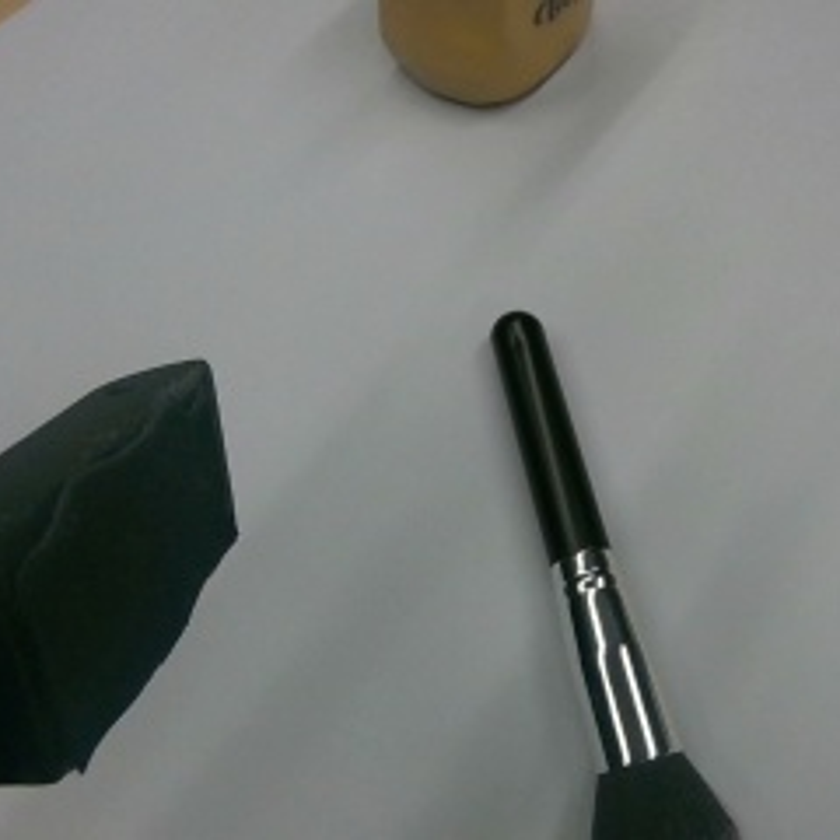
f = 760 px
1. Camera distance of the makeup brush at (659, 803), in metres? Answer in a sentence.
The range from the camera to the makeup brush at (659, 803) is 0.165 m.
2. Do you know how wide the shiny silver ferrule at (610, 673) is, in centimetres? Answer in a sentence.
The physical width of the shiny silver ferrule at (610, 673) comes out to 1.6 cm.
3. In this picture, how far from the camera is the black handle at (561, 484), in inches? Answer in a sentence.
The estimated depth of the black handle at (561, 484) from the camera is 8.0 in.
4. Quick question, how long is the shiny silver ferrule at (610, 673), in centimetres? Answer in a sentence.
From one end to the other, the shiny silver ferrule at (610, 673) is roughly 4.9 cm.
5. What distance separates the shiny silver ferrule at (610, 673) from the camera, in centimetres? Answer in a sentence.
The shiny silver ferrule at (610, 673) is at a depth of 18.0 cm.
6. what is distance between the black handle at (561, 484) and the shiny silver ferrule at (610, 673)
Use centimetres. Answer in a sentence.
The distance from the black handle at (561, 484) to the shiny silver ferrule at (610, 673) is 5.0 cm.
